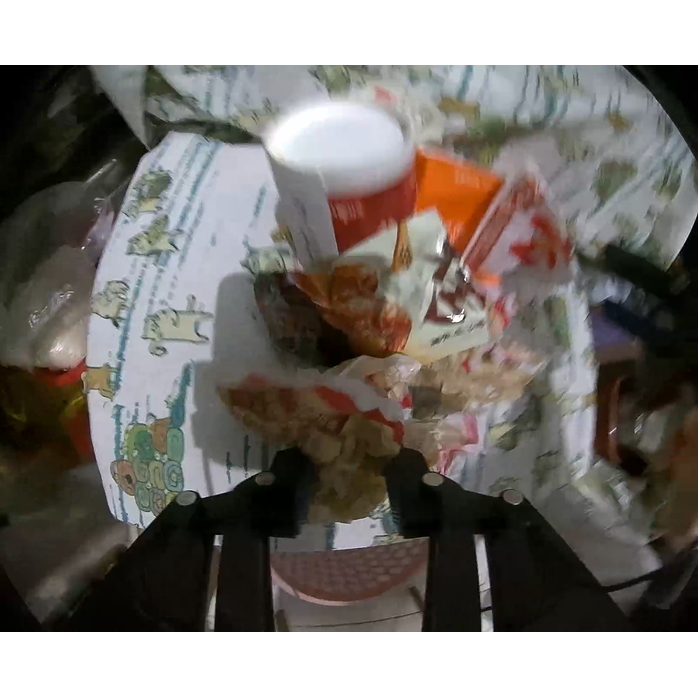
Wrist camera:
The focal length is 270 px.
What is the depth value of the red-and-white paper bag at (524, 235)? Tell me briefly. Close to 16.8 cm.
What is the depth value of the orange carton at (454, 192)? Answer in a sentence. Its depth is about 15.1 cm.
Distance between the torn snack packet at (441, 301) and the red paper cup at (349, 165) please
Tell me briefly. Roughly 6.8 cm in a straight line.
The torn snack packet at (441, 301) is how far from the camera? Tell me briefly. Roughly 11.1 cm.
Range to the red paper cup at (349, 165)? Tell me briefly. Around 8.0 cm.
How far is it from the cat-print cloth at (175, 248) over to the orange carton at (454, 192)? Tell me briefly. About 20.7 cm, straight-line.
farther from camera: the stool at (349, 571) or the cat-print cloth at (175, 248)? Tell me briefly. the stool
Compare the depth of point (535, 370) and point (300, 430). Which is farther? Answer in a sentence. Point (535, 370) is deeper.
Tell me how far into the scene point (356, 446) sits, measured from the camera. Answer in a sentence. I'd say 9.6 cm.
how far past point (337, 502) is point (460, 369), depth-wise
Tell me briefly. 3.7 cm farther.
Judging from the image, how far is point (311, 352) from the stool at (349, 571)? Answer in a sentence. My estimate is 37.0 cm.
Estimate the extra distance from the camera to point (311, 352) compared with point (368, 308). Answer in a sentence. Depth difference is 5.7 cm.
